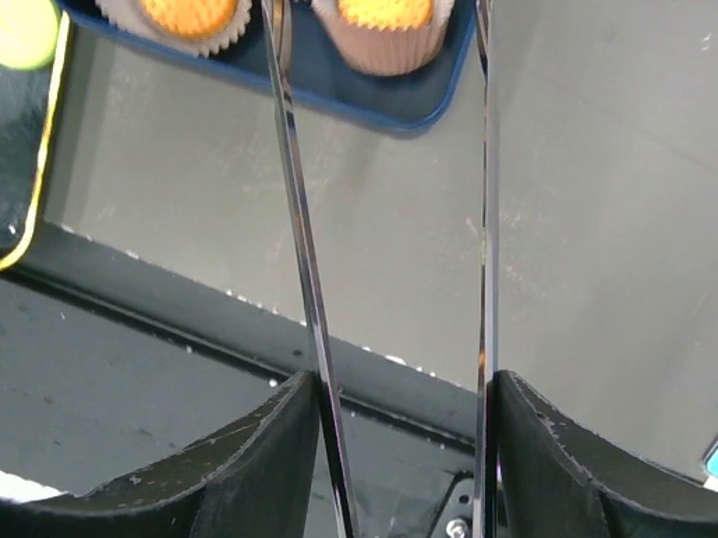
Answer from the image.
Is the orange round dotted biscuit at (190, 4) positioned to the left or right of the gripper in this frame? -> left
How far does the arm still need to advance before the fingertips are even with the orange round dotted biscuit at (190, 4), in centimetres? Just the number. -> 20.6
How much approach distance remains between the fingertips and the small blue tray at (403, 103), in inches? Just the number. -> 7.8
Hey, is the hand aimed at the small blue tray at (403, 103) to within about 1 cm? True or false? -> False
